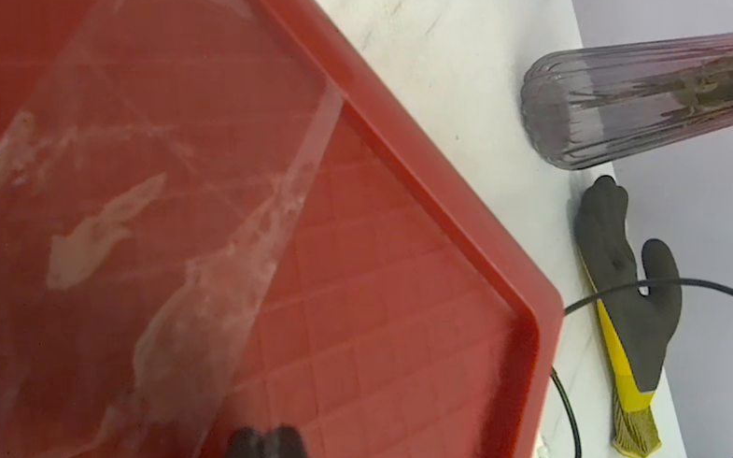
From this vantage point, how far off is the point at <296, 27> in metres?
~0.106 m.
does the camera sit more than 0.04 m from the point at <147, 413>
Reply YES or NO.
YES.
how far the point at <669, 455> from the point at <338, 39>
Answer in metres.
~0.720 m.
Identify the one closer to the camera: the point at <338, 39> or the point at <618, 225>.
The point at <338, 39>.
